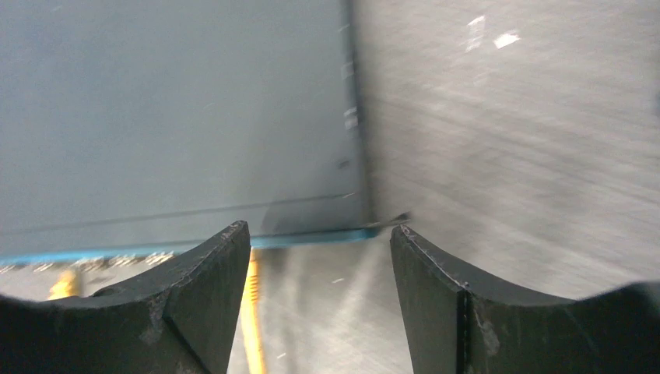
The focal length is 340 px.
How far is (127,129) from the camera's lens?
19.5 centimetres

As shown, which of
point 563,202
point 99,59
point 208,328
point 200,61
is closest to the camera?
point 208,328

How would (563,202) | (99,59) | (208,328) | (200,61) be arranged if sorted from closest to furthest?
(208,328) < (563,202) < (200,61) < (99,59)

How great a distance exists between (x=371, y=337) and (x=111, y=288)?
0.14m

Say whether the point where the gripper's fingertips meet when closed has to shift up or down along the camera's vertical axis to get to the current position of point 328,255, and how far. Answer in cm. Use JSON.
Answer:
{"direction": "down", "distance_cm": 2.0}

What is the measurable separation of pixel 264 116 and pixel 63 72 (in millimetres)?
154

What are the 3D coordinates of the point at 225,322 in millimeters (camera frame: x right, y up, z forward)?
(-34, -44, 114)

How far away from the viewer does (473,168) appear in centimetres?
17.8

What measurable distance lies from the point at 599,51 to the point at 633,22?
0.02 meters

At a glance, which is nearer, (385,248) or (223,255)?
(223,255)

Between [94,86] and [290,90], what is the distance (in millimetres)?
134

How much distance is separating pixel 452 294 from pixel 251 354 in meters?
0.14

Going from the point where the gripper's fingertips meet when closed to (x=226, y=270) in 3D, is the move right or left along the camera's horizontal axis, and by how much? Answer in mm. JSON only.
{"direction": "left", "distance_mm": 31}

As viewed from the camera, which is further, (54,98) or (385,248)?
(54,98)

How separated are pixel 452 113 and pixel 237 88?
0.381 ft

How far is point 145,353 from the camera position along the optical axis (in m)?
0.06

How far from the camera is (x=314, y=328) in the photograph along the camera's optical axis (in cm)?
19.4

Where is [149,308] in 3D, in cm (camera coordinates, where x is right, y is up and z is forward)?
(-3.5, -2.3, 6.6)

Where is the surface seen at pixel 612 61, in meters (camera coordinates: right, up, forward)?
(0.141, 0.063, 0.163)

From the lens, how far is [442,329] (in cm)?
8.5

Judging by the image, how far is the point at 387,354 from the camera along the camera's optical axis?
18.1cm

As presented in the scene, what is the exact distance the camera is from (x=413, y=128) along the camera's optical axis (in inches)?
7.46

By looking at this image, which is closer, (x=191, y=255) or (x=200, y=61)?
(x=191, y=255)

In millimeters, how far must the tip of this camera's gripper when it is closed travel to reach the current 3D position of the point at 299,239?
13

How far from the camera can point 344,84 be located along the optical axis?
15.8 centimetres

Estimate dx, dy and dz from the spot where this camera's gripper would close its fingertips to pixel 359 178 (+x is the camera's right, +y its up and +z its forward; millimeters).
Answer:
(18, 24, 5)

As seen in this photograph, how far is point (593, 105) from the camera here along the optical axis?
0.538 ft
